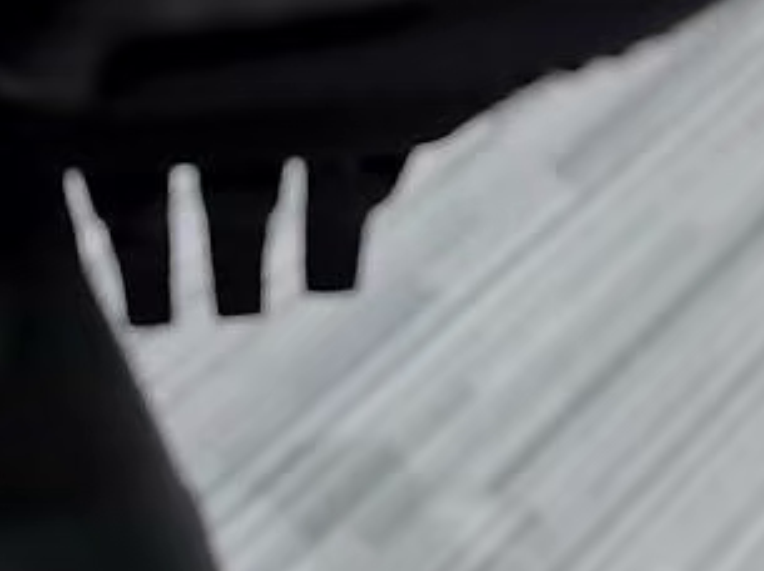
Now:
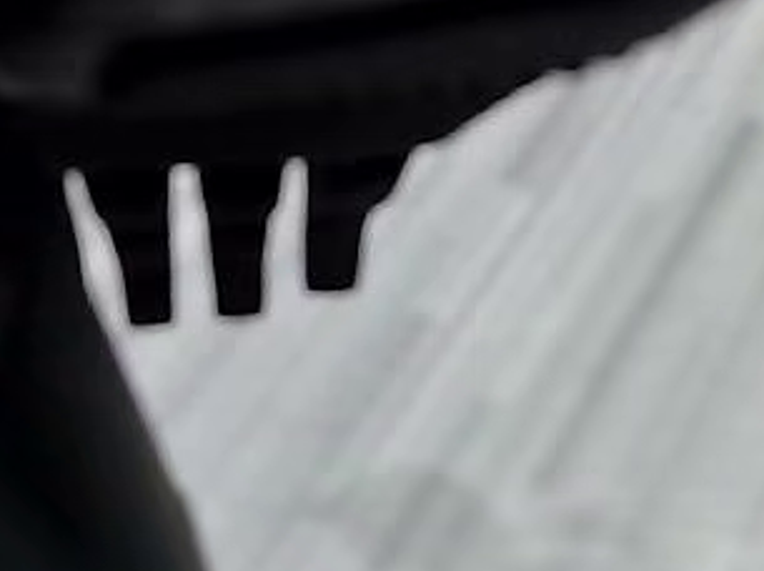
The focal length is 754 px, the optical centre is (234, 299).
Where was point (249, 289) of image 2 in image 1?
on the gripper
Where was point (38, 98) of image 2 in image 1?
on the gripper
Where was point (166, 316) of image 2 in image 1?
on the gripper
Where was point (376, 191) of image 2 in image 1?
on the gripper
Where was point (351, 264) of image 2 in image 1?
on the gripper
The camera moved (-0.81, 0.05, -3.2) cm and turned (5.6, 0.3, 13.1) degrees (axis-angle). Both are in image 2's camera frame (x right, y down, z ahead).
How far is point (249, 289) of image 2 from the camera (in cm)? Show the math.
Match in image 1: it moves with the camera, so can't triangulate
Depth by eye ≈ 14.4 cm
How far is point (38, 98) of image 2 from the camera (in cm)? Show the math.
Match in image 1: it moves with the camera, so can't triangulate
Depth by eye ≈ 6.0 cm
